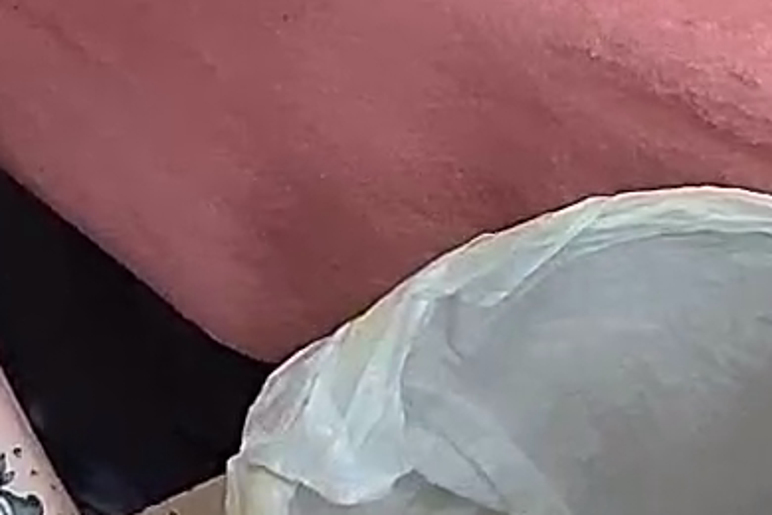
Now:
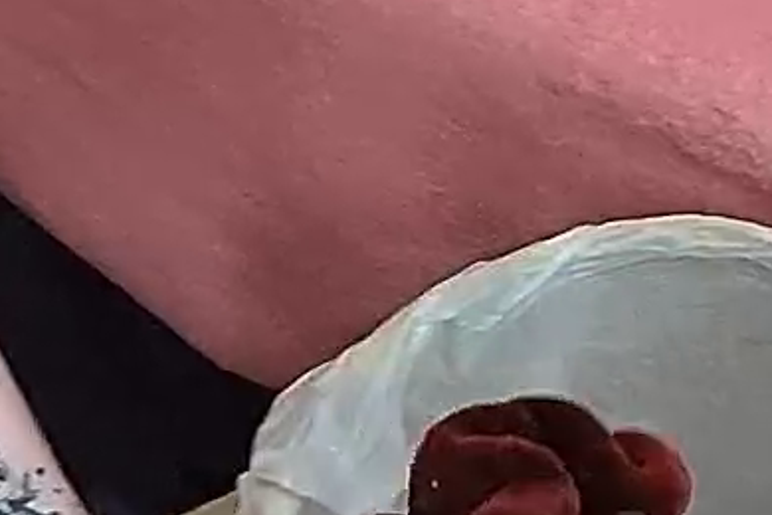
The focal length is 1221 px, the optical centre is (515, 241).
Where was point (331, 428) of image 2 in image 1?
[326, 410]
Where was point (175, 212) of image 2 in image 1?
[170, 182]
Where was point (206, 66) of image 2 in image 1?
[203, 29]
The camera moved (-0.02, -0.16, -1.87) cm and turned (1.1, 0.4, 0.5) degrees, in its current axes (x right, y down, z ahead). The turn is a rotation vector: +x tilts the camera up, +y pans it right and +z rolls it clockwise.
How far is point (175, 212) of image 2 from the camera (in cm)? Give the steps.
Match in image 1: (170, 182)
Lens distortion: too large to triangulate
Estimated depth ≈ 48.7 cm
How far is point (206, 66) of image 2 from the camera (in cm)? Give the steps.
Match in image 1: (203, 29)
Lens distortion: too large to triangulate
Estimated depth ≈ 43.1 cm
